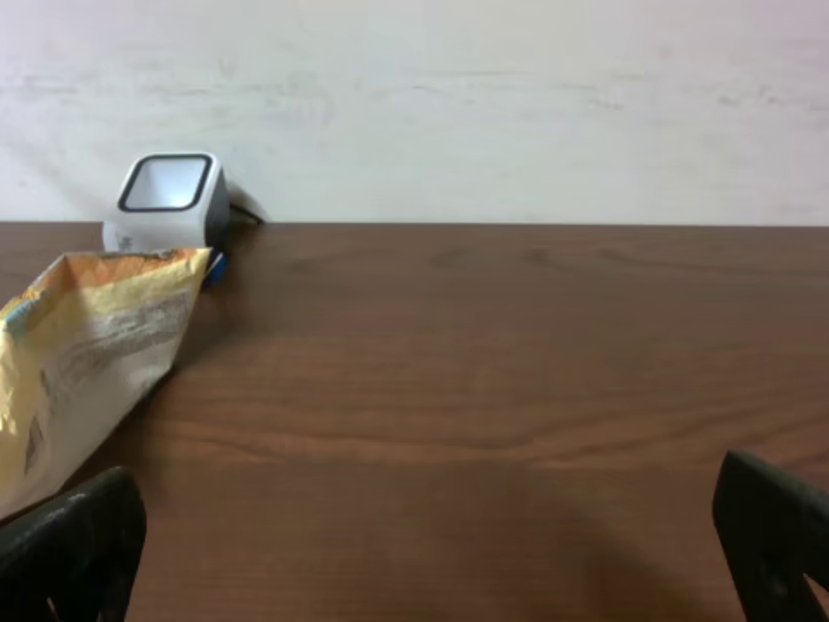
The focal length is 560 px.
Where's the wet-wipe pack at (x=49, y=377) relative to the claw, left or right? Left.
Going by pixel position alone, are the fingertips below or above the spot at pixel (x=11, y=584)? Above.
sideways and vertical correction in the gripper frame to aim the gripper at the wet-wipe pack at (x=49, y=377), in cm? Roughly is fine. Left: 19 centimeters; down: 8 centimeters.
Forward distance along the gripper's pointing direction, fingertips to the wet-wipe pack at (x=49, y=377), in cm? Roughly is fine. ~17 centimeters.
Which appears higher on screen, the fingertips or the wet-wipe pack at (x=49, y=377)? The wet-wipe pack at (x=49, y=377).
